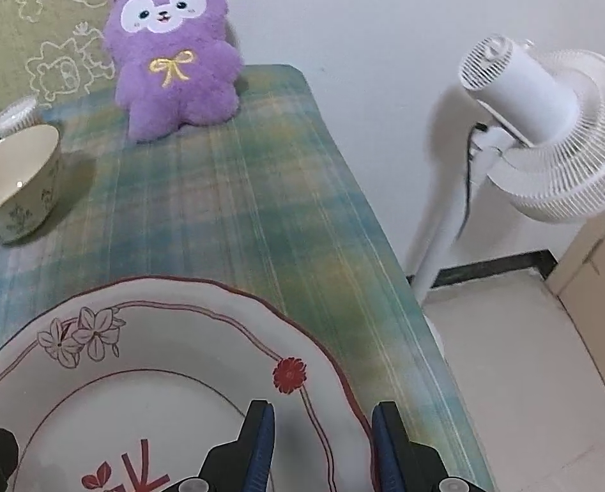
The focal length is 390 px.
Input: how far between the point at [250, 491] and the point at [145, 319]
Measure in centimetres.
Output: 9.0 centimetres
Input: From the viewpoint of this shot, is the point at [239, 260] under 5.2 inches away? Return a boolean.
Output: False
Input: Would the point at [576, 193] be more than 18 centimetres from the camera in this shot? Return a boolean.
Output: True
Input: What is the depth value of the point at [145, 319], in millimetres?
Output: 143 millimetres
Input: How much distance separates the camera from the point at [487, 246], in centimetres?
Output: 106.2 centimetres
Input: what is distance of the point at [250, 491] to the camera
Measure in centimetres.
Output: 7.1 centimetres
